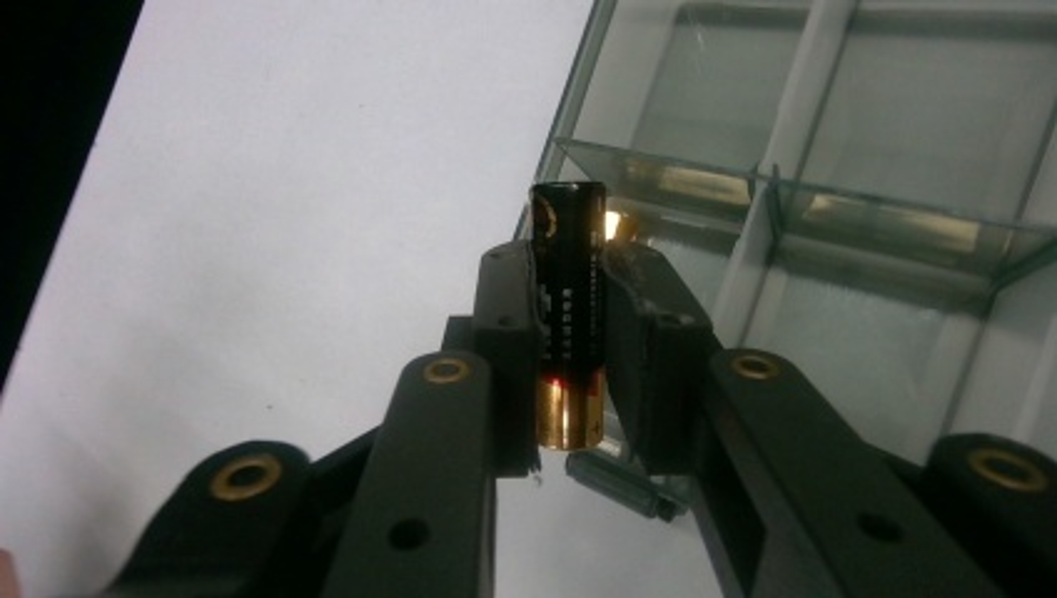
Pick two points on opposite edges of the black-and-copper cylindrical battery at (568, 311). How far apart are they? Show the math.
True span ≈ 4.7 cm
Edge pixels: (568, 183), (568, 449)
Span in pixels = 449 - 183 = 266 px
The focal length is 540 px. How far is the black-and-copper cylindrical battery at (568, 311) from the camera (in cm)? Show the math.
Distance from the camera = focal length * true span / span in pixels = 540 * 4.7 / 266 = 9.5 cm
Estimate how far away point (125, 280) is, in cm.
27.9
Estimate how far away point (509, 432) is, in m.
0.08
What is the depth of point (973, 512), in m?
0.05
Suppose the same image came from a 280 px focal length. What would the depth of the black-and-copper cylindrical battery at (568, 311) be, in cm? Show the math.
Distance from the camera = focal length * true span / span in pixels = 280 * 4.7 / 266 = 4.9 cm
